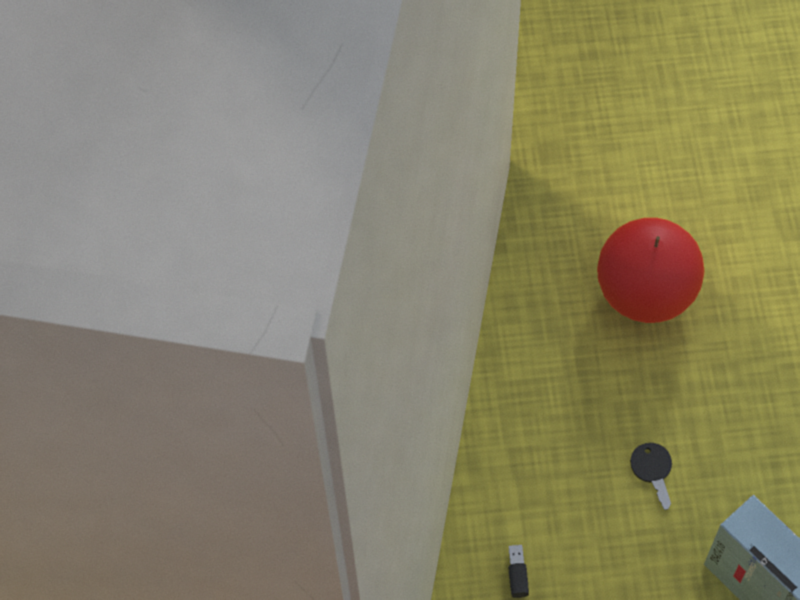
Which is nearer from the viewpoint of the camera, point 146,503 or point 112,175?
point 112,175

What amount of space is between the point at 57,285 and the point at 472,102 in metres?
0.367

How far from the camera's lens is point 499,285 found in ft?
3.681

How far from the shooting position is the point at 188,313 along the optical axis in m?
0.419

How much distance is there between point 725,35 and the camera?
47.79 inches

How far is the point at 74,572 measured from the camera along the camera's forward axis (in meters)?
0.608

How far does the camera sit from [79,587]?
624mm

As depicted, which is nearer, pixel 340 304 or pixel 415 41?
pixel 340 304

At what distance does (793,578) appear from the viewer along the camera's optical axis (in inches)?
37.41

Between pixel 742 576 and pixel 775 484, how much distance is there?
8.5 centimetres

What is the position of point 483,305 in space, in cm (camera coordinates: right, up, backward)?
(5.5, -0.4, -110.5)

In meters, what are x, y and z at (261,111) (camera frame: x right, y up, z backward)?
(-0.037, 0.050, -0.447)

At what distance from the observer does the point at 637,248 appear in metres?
1.062

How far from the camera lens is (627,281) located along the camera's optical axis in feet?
3.483

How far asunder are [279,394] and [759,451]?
0.685 m

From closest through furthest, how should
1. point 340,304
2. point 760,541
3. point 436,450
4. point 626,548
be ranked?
point 340,304 → point 436,450 → point 760,541 → point 626,548

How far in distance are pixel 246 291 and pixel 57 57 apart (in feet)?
0.299
